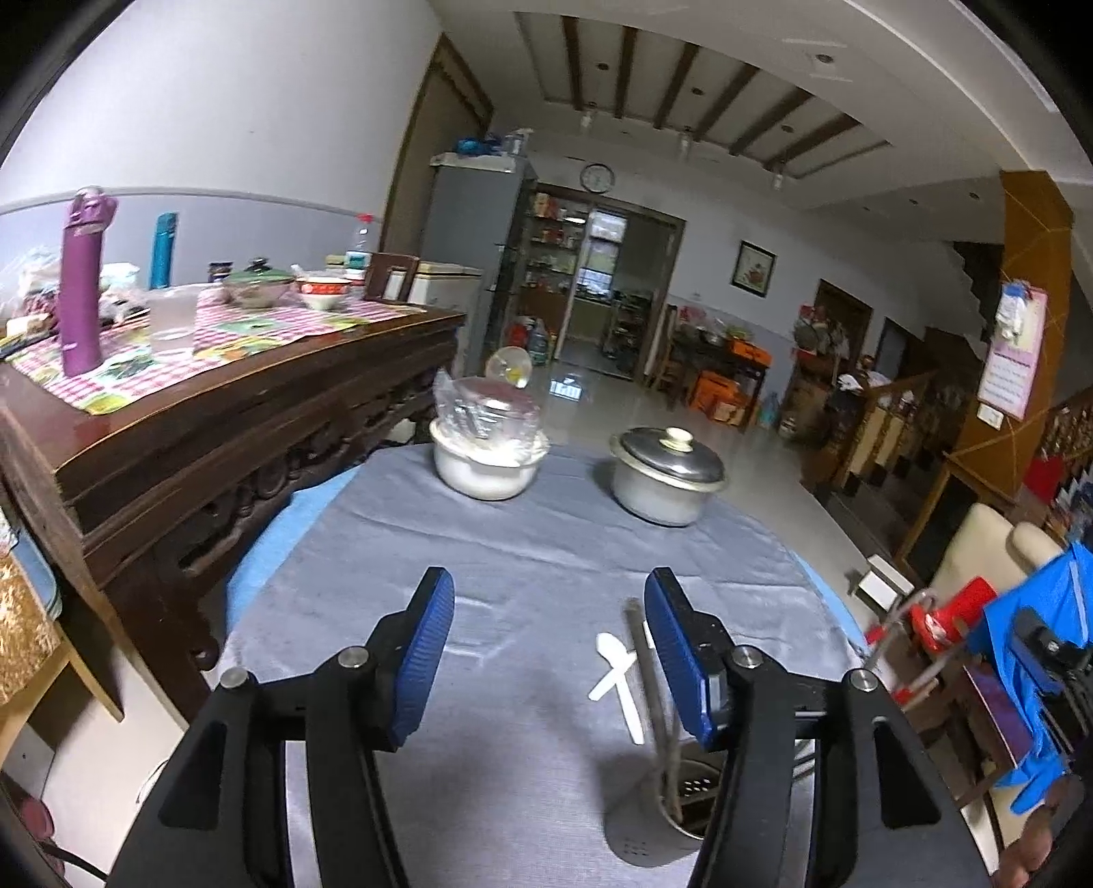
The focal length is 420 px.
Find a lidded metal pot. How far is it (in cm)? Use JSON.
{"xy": [667, 479], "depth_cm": 62.9}
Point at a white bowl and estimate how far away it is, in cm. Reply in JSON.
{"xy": [486, 472], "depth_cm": 58.7}
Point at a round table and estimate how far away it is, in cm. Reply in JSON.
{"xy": [533, 547], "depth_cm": 55.2}
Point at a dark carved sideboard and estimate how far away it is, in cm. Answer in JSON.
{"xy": [226, 438], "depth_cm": 33.4}
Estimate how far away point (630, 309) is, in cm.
471.4
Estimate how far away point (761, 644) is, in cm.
45.6
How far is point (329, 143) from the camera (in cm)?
130.8
